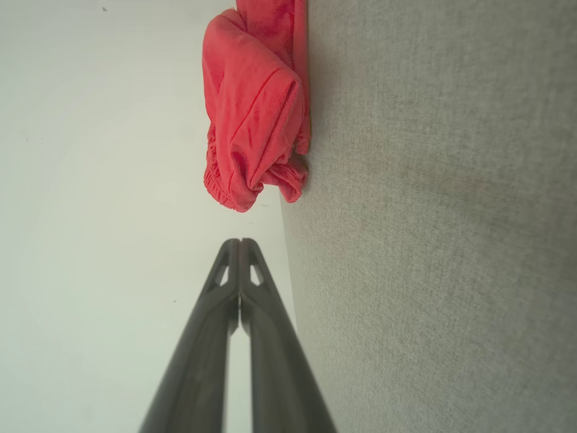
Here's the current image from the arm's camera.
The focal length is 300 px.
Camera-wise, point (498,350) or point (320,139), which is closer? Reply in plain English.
Point (498,350) is nearer.
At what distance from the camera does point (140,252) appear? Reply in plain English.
Around 55.0 cm.
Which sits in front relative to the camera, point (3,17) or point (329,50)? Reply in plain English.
That's point (329,50).
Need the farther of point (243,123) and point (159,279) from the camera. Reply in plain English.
Point (159,279) is more distant.
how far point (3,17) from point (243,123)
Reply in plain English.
About 46.2 cm apart.
